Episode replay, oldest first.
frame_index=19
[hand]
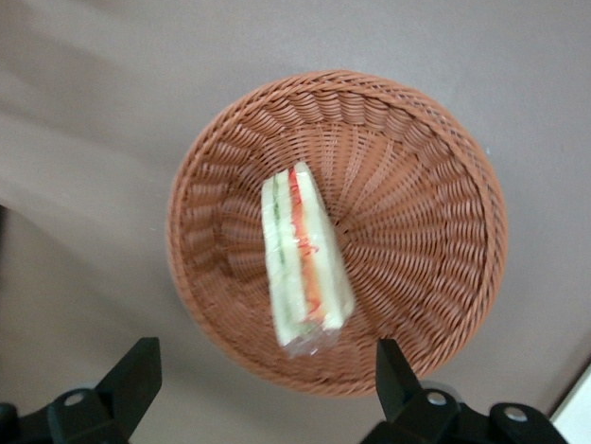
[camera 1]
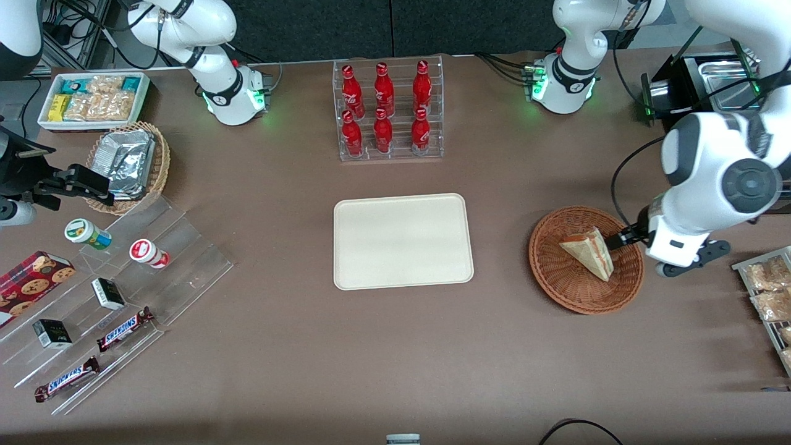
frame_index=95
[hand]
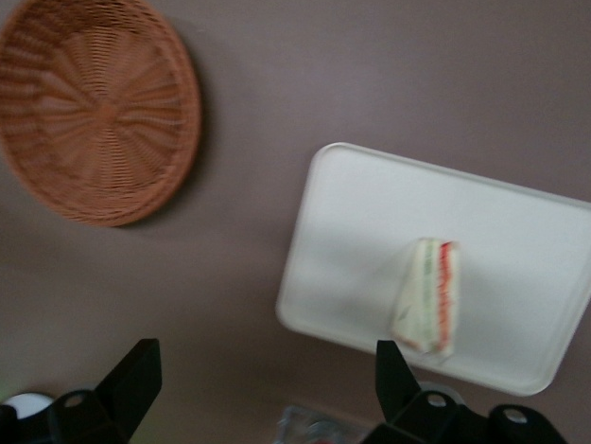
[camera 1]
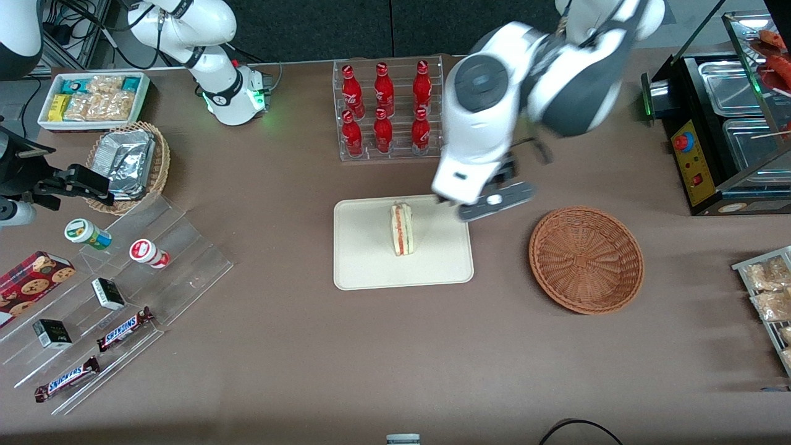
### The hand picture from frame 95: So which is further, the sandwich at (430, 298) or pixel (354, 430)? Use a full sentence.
Looking at the sandwich at (430, 298) and pixel (354, 430), the one further back is pixel (354, 430).

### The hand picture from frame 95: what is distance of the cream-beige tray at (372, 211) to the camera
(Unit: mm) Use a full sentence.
Seen from the camera, the cream-beige tray at (372, 211) lies at a depth of 479 mm.

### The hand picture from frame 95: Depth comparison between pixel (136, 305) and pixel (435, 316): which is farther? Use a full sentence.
Measured from the camera, the farther of pixel (136, 305) and pixel (435, 316) is pixel (136, 305).

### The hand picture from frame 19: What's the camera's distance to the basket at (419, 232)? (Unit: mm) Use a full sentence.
The z-distance from the camera to the basket at (419, 232) is 339 mm.

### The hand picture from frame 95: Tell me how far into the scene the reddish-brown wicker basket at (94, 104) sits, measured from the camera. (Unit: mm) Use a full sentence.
The camera is separated from the reddish-brown wicker basket at (94, 104) by 501 mm.

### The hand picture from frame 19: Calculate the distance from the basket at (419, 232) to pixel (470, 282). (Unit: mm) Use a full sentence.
The actual distance between the basket at (419, 232) and pixel (470, 282) is close to 61 mm.

